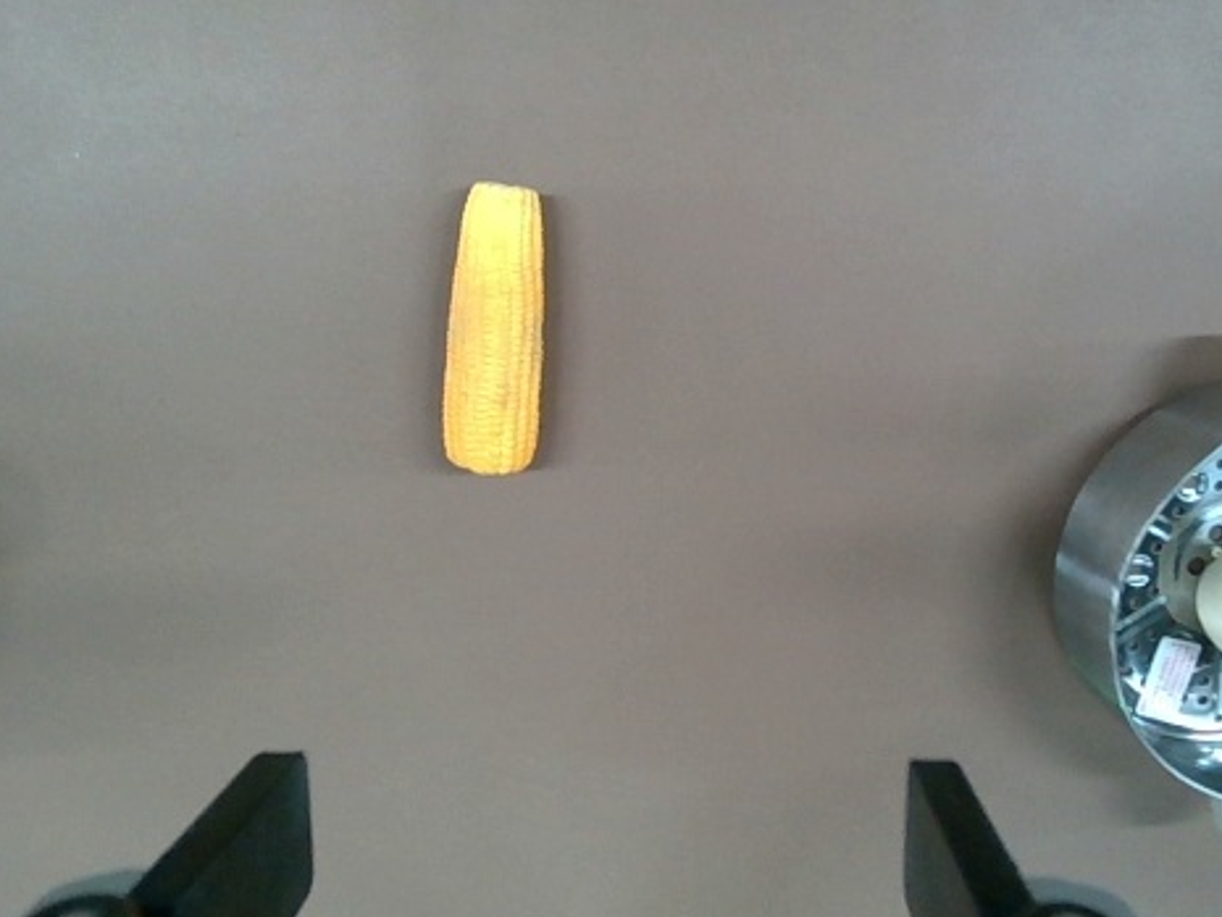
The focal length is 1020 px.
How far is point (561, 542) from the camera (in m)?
0.59
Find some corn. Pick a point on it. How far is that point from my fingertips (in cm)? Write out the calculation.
Where the fingertips would meet: pixel (617, 784), depth ~ 16.4 cm
Corn: pixel (495, 350), depth ~ 52.6 cm
Ahead = object depth - fingertip depth = 52.6 - 16.4 = 36.2 cm
Right of the fingertips ~ -8.7 cm
Down from the fingertips ~ -9.2 cm
Distance = sqrt(ahead**2 + right**2 + down**2) = sqrt(36.2**2 + (-8.7)**2 + (-9.2)**2) = 38.4 cm
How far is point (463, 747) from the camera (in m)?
0.62
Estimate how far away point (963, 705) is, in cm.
63.5
